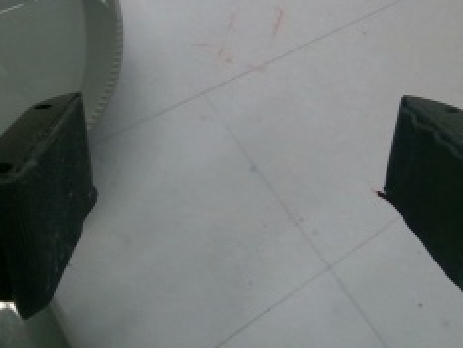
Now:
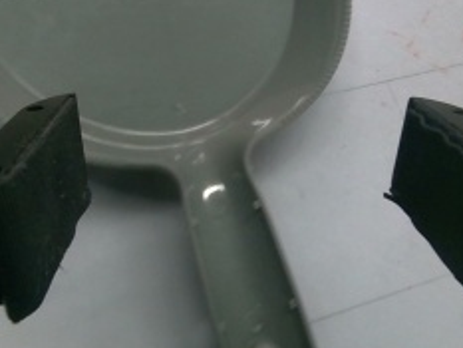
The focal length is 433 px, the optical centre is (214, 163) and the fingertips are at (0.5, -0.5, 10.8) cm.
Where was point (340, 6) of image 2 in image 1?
[113, 34]
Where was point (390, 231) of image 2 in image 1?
[235, 253]
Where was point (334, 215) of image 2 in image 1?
[168, 253]
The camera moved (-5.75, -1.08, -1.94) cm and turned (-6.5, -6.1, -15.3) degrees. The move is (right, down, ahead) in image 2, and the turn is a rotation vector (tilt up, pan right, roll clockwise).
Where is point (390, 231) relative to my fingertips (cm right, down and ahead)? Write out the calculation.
Same point in image 1: (235, 253)
Lens distortion: small
Corrected for the turn = (235, 253) rotated by (6.5, 6.1, 15.3) degrees = (262, 212)
Disparity in x = 262 - 390 = -128 px
Pixels from centre = 262 - 214 = 48 px
Depth = (focal length * move right - pixels from centre * move ahead) / disparity = (433 * (-5.75) - 48 * (-1.94)) / (-128) = (-2489.75 - (-93.12)) / (-128) = -2396.63 / (-128) = 18.7 cm
Right of the camera = (x - centre x) * depth / focal length = (390 - 214) * 18.7 / 433 = 7.6 cm
Down from the camera = (y - centre y) * depth / focal length = (231 - 163) * 18.7 / 433 = 2.9 cm
From the fingertips = (right, down, depth) - fingertips = (7.6, 2.9, 18.7) - (0.5, -0.5, 10.8) = (7.1, 3.4, 7.9) cm
Would the fingertips close on that exact spot? no
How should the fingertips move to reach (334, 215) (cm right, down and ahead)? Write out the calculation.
Same point in image 1: (168, 253)
Lens distortion: small
Corrected for the turn = (168, 253) rotated by (6.5, 6.1, 15.3) degrees = (199, 194)
Disparity in x = 199 - 334 = -135 px
Pixels from centre = 199 - 214 = -15 px
Depth = (focal length * move right - pixels from centre * move ahead) / disparity = (433 * (-5.75) - (-15) * (-1.94)) / (-135) = (-2489.75 - 29.1) / (-135) = -2518.85 / (-135) = 18.7 cm
Right of the camera = (x - centre x) * depth / focal length = (334 - 214) * 18.7 / 433 = 5.2 cm
Down from the camera = (y - centre y) * depth / focal length = (215 - 163) * 18.7 / 433 = 2.2 cm
From the fingertips = (right, down, depth) - fingertips = (5.2, 2.2, 18.7) - (0.5, -0.5, 10.8) = (4.7, 2.7, 7.9) cm
Would the fingertips close on that exact spot? no
